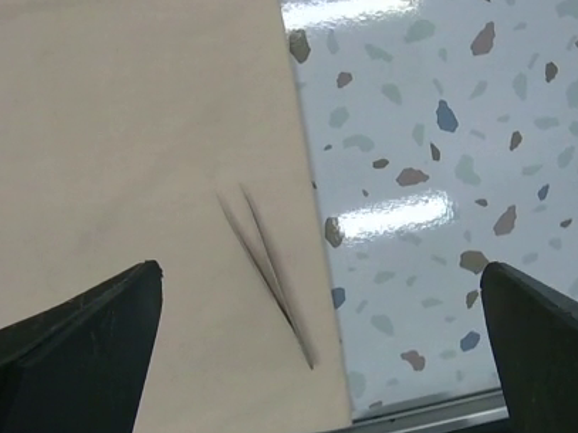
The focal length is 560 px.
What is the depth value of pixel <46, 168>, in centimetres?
approx. 35.0 centimetres

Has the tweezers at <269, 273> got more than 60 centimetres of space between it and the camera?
no

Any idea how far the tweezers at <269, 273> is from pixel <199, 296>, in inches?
approx. 1.9 inches

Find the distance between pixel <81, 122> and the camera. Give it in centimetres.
approx. 34.5 centimetres

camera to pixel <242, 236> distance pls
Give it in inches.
approx. 14.2 inches

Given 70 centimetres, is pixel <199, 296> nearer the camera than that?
yes

